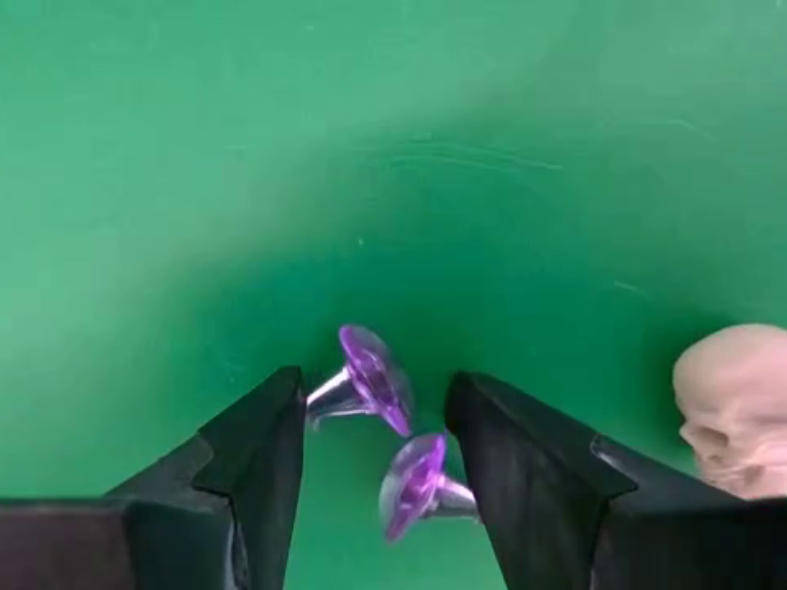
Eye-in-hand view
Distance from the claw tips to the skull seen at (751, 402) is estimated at 65 mm.
